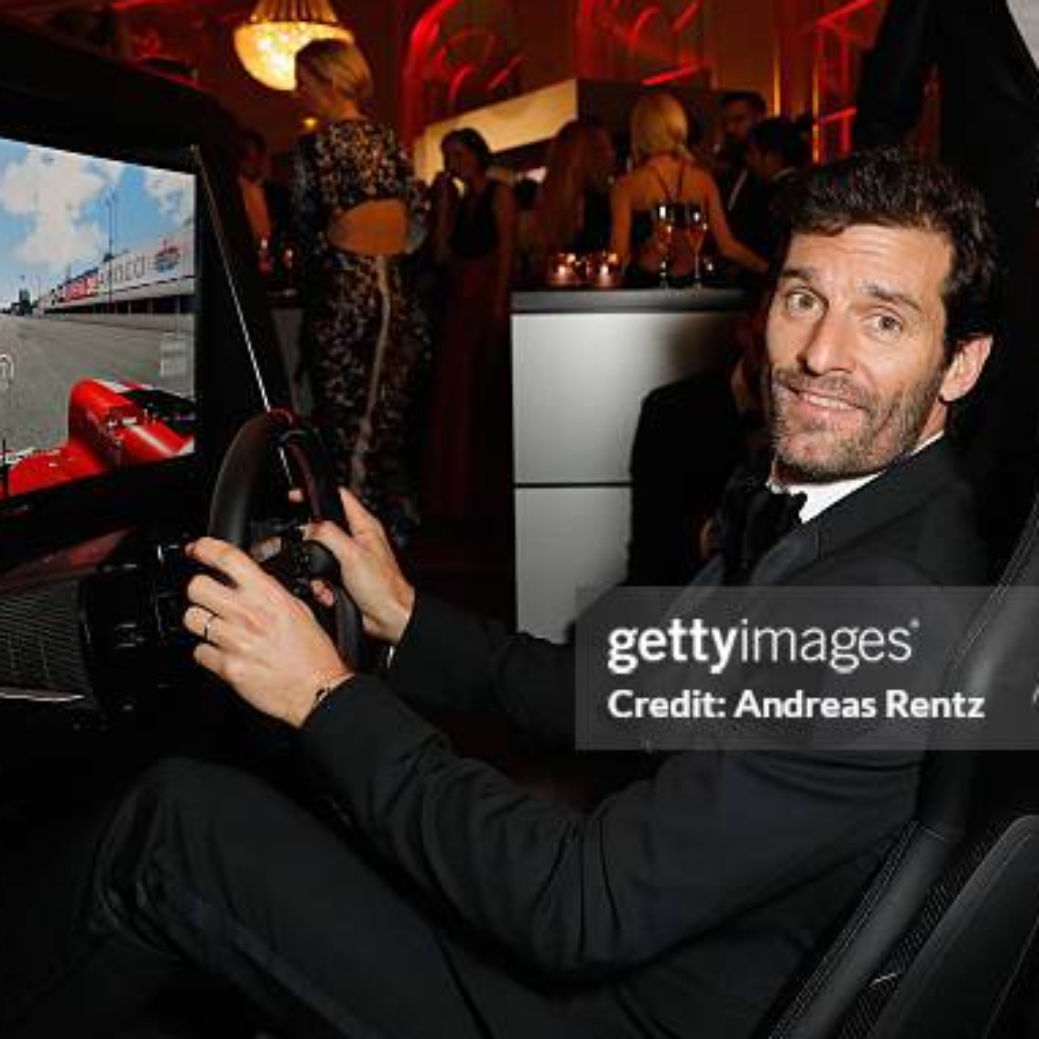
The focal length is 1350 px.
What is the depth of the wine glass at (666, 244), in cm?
327.3
